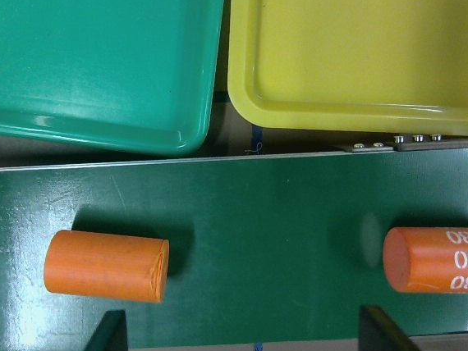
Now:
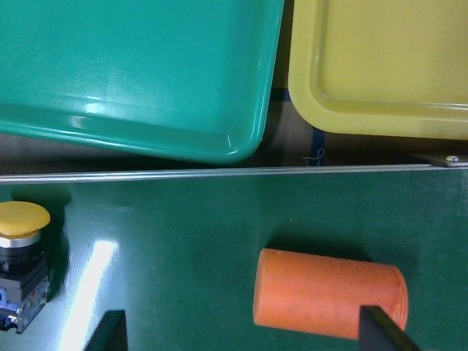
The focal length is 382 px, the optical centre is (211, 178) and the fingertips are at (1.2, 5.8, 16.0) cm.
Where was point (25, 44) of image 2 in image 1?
out of view
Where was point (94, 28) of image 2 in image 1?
[59, 38]
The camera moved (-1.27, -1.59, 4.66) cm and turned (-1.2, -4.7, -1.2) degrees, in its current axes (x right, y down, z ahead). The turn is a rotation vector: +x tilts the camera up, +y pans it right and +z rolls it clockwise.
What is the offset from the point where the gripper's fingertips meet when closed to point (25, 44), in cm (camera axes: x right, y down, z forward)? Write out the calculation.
Match in image 1: out of view, so can't triangulate
Depth by eye ≈ 29.8 cm
Right of the camera = (x − centre x) × depth / focal length = (25 − 211) × 29.8 / 382 = -14.5 cm
Down from the camera = (y − centre y) × depth / focal length = (44 − 178) × 29.8 / 382 = -10.5 cm
Offset = (right, down, depth) − fingertips = (-14.5, -10.5, 29.8) − (1.2, 5.8, 16.0) = (-15.7, -16.3, 13.8) cm
Between the fingers? no
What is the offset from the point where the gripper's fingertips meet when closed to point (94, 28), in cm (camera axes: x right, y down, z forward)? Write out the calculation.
Match in image 1: (59, 38)
Lens distortion: small
Corrected for the turn = (59, 38) rotated by (1.2, 4.7, 1.2) degrees = (96, 30)
Disparity in x = 96 − 94 = 2 px, too small to triangulate
Depth by eye ≈ 29.2 cm
Right of the camera = (x − centre x) × depth / focal length = (94 − 211) × 29.2 / 382 = -8.9 cm
Down from the camera = (y − centre y) × depth / focal length = (28 − 178) × 29.2 / 382 = -11.5 cm
Offset = (right, down, depth) − fingertips = (-8.9, -11.5, 29.2) − (1.2, 5.8, 16.0) = (-10.1, -17.3, 13.2) cm
Between the fingers? no
